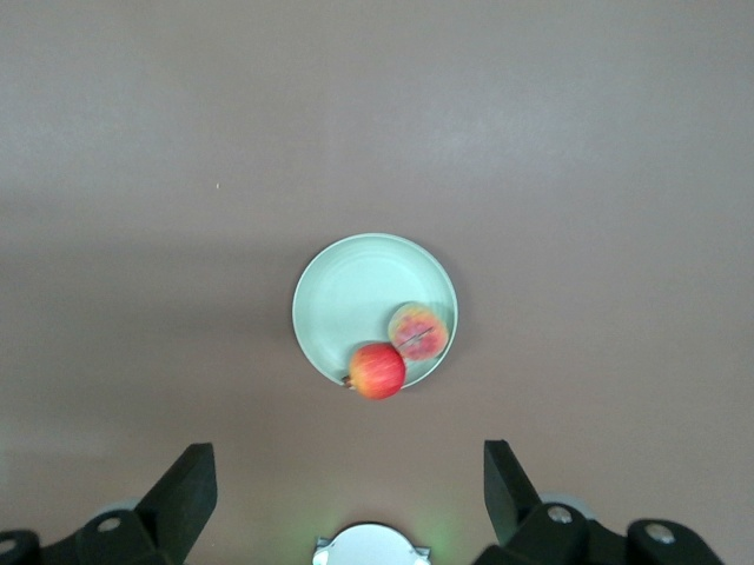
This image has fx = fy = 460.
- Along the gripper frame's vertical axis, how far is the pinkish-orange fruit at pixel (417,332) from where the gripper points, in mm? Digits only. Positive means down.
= 52
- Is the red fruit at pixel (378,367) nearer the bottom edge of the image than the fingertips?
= no
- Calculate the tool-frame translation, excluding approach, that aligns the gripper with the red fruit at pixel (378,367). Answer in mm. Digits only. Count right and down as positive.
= [13, 102]
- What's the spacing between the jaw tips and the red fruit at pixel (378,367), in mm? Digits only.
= 445
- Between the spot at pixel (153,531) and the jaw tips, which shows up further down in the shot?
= the spot at pixel (153,531)
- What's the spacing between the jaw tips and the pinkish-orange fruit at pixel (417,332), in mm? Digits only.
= 430
